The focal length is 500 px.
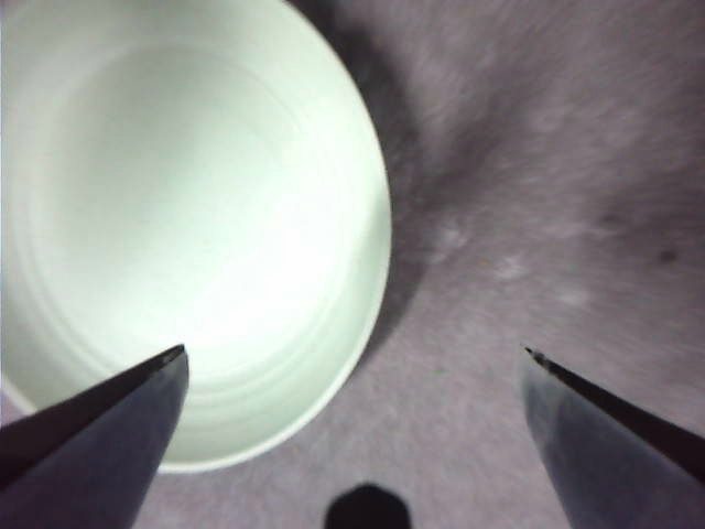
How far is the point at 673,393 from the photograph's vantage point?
18.3 cm

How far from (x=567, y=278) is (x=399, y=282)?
2.50 inches

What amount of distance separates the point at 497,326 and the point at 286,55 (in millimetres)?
129

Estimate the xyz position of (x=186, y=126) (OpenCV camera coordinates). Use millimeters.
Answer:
(-73, -57, 209)

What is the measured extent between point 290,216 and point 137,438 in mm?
117

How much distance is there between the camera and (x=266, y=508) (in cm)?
22.8

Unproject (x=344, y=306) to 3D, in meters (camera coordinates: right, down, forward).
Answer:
(-0.007, 0.018, 0.198)

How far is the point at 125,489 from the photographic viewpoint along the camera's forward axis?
0.330 ft

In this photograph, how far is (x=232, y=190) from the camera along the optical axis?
20.9 centimetres

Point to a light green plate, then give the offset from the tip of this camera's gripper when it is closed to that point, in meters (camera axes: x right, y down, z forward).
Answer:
(188,220), offset (-0.074, -0.044, 0.081)

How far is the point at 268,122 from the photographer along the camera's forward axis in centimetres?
20.1

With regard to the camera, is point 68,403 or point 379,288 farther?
point 379,288

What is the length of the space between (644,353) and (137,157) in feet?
0.717

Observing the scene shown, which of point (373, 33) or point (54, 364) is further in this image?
point (54, 364)

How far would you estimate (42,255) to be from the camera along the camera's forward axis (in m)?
0.233

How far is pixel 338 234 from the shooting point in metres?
0.201

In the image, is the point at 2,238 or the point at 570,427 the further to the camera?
the point at 2,238

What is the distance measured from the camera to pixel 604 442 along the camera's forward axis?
0.321 feet
